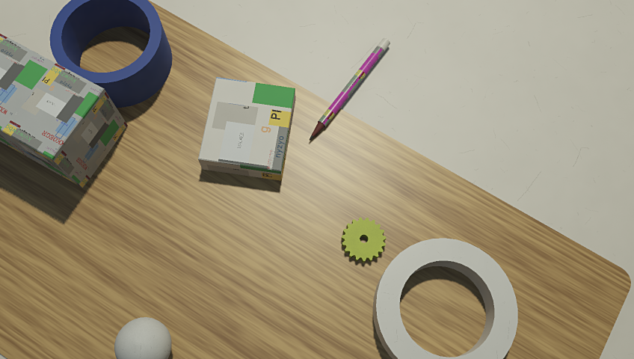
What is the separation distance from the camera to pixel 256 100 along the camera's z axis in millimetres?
542

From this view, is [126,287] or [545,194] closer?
[126,287]

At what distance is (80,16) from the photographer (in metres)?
0.553

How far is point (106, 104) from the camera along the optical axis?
506 mm

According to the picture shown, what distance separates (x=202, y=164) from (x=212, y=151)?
0.054ft

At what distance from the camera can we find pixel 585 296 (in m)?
0.521

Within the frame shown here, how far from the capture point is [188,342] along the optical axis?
500 mm

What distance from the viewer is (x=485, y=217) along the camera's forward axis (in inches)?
21.30

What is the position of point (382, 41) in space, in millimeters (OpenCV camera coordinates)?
(62, -131, 586)

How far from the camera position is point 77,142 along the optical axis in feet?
1.617

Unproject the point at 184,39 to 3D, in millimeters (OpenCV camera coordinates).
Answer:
(-127, -134, 590)

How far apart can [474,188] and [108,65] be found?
35.6cm

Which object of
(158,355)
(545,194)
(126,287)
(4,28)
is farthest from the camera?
(4,28)

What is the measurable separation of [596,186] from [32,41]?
541 mm

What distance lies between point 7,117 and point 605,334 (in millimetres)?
512

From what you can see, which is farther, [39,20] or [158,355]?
[39,20]

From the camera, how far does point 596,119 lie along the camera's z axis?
577 mm

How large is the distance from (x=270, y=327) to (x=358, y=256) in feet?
0.306

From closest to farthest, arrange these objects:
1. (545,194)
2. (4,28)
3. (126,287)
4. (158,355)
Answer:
(158,355)
(126,287)
(545,194)
(4,28)

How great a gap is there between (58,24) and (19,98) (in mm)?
88

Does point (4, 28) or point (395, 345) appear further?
point (4, 28)

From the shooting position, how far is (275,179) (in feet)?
1.784

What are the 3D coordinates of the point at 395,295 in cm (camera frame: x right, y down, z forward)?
(6.3, 9.3, 49.3)
